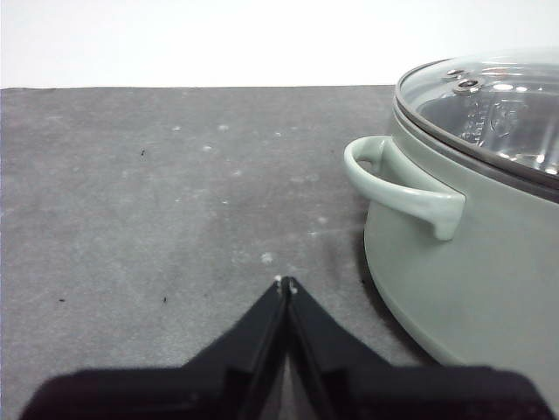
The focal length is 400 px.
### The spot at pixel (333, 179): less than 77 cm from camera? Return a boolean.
True

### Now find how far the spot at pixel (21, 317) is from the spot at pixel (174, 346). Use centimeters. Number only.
11.3

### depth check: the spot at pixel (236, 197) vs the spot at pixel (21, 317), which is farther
spot at pixel (236, 197)

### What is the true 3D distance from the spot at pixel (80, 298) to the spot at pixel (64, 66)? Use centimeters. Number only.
56.4

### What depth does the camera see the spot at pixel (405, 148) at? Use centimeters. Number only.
21.1

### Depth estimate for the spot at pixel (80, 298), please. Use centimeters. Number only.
28.8

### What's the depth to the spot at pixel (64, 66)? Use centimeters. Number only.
69.2

